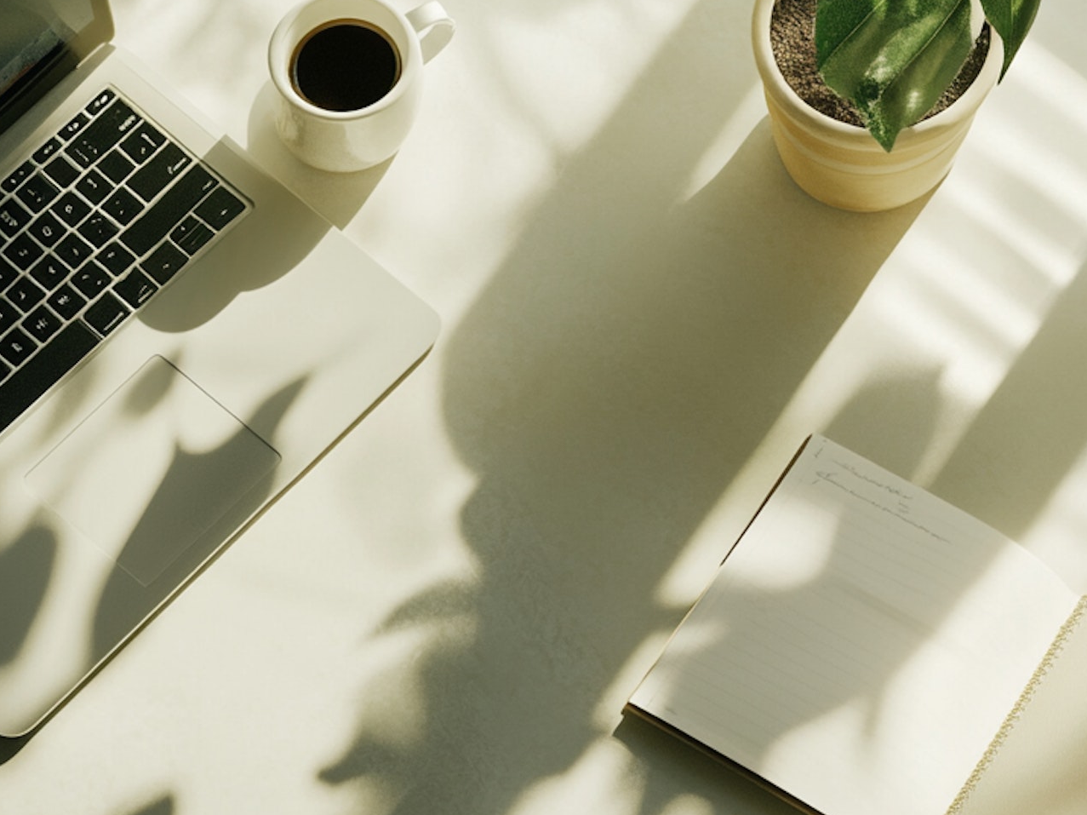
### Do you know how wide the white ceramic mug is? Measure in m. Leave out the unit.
0.086

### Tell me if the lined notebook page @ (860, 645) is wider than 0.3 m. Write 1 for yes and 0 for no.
0

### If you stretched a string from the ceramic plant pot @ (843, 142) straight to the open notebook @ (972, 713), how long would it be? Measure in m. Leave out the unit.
0.289

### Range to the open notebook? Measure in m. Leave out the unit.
1.169

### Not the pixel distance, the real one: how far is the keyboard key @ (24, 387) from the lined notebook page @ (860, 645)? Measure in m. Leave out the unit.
0.444

